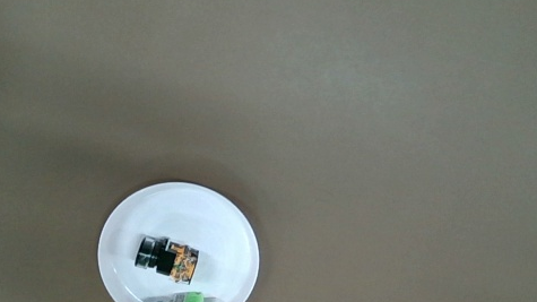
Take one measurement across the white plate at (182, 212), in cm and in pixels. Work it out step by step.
Actual span ≈ 18.2 cm
Edge pixels: (98, 256), (258, 256)
Span in pixels = 258 - 98 = 160 px
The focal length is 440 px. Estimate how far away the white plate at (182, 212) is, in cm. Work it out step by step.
Distance = focal length * actual span / span in pixels = 440 * 18.2 / 160 = 50.0 cm
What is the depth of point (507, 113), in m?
0.49
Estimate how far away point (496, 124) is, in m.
0.50
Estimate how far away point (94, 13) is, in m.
0.45
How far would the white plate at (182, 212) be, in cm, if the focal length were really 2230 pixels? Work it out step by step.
Distance = focal length * actual span / span in pixels = 2230 * 18.2 / 160 = 253.7 cm
